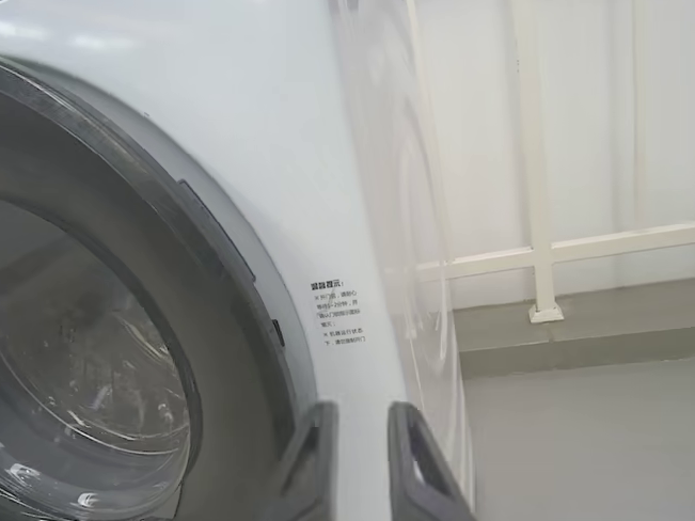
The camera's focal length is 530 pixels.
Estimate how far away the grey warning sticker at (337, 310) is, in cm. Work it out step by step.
Real size ≈ 4.6 cm
Endpoints: (332, 278), (344, 344)
Size in pixels = √((344 − 332)² + (344 − 278)²) = 67 px
Depth = focal length × real size ÷ size in pixels = 530 × 4.6 ÷ 67 = 36.4 cm
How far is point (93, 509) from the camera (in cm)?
47.2
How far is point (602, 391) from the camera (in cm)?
101.4
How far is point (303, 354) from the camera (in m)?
0.354
